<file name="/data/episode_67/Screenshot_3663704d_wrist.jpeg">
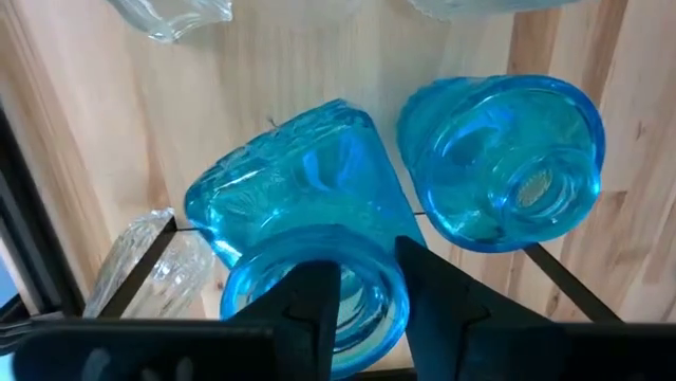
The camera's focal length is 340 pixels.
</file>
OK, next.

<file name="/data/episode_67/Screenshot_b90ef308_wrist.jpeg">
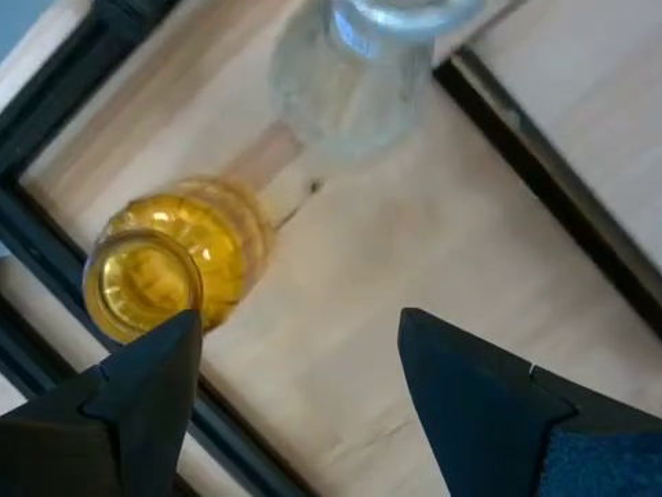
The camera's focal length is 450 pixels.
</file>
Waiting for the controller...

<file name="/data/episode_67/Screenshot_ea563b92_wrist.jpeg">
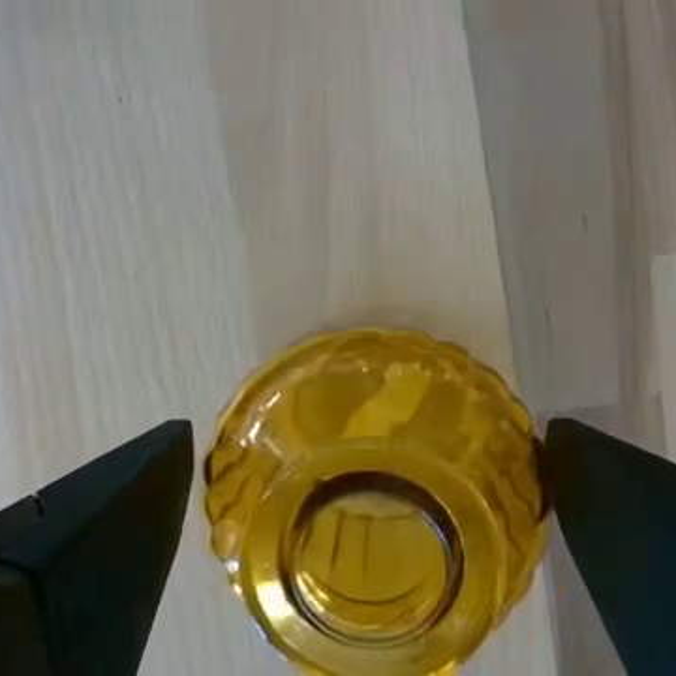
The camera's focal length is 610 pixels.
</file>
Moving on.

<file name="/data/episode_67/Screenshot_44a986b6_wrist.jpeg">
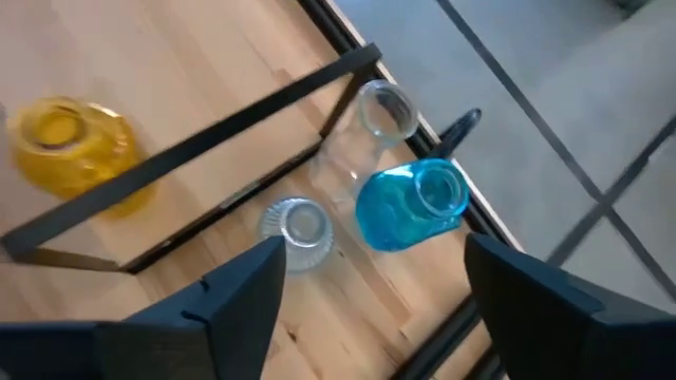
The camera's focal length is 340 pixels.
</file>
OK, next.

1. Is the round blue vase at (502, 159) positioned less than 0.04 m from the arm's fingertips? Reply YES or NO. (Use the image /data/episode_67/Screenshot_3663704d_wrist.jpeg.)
NO.
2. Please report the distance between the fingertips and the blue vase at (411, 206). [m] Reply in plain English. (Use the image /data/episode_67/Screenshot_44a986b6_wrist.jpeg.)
Distance from the fingertips to the blue vase at (411, 206): 0.164 m.
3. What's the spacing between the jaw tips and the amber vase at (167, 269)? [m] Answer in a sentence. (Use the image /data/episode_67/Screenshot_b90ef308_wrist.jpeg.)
The amber vase at (167, 269) sits 0.049 m from the gripper's fingertips.
